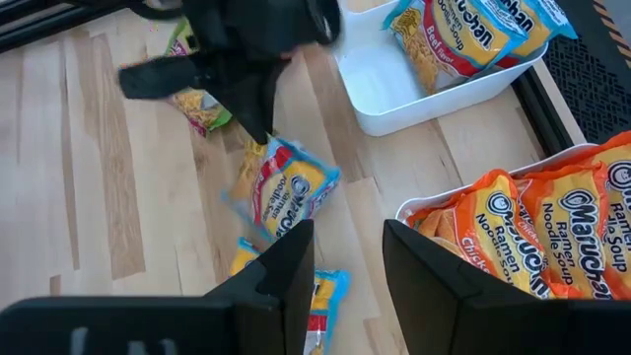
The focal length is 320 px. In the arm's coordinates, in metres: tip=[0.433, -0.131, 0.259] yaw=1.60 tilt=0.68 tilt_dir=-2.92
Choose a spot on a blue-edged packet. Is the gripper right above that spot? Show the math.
Blue-edged packet: pixel (539, 16)
Going straight down, the gripper lands at: (363, 266)
Gap right in the picture: about 0.165 m
Gap up in the picture: about 0.205 m
Picture right, in the arm's axes = (cos(yaw), sin(yaw)) = (cos(1.60), sin(1.60)) = (-0.029, 1.000)
Picture up, in the arm's axes = (-sin(yaw), cos(yaw)) = (-1.000, -0.029)
Move = gap right * picture right + gap up * picture up = 0.165 * (-0.029, 1.000) + 0.205 * (-1.000, -0.029) = (-0.210, 0.159) m
Goal = tip + move = (0.433, -0.131) + (-0.210, 0.159) = (0.223, 0.028) m
Distance to move = sqrt((-0.210)^2 + 0.159^2) = 0.263 m
Lined up (within 0.02 m)? 0.263 >= 0.02, so no
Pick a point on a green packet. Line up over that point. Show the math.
Green packet: pixel (193, 102)
Going straight down, the gripper lands at: (363, 266)
Gap right in the picture: about -0.199 m
Gap up in the picture: about 0.197 m
Picture right, in the arm's axes = (cos(yaw), sin(yaw)) = (cos(1.60), sin(1.60)) = (-0.029, 1.000)
Picture up, in the arm's axes = (-sin(yaw), cos(yaw)) = (-1.000, -0.029)
Move = gap right * picture right + gap up * picture up = -0.199 * (-0.029, 1.000) + 0.197 * (-1.000, -0.029) = (-0.191, -0.205) m
Goal = tip + move = (0.433, -0.131) + (-0.191, -0.205) = (0.242, -0.336) m
Distance to move = sqrt((-0.191)^2 + (-0.205)^2) = 0.280 m
Lined up already (within 0.02 m)? 0.280 >= 0.02, so no
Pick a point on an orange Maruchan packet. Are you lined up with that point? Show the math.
Orange Maruchan packet: pixel (564, 193)
Going straight down, the gripper lands at: (363, 266)
Gap right in the picture: about 0.170 m
Gap up in the picture: about 0.053 m
Picture right, in the arm's axes = (cos(yaw), sin(yaw)) = (cos(1.60), sin(1.60)) = (-0.029, 1.000)
Picture up, in the arm's axes = (-sin(yaw), cos(yaw)) = (-1.000, -0.029)
Move = gap right * picture right + gap up * picture up = 0.170 * (-0.029, 1.000) + 0.053 * (-1.000, -0.029) = (-0.058, 0.168) m
Goal = tip + move = (0.433, -0.131) + (-0.058, 0.168) = (0.375, 0.037) m
Distance to move = sqrt((-0.058)^2 + 0.168^2) = 0.178 m
Lined up (within 0.02 m)? 0.178 >= 0.02, so no
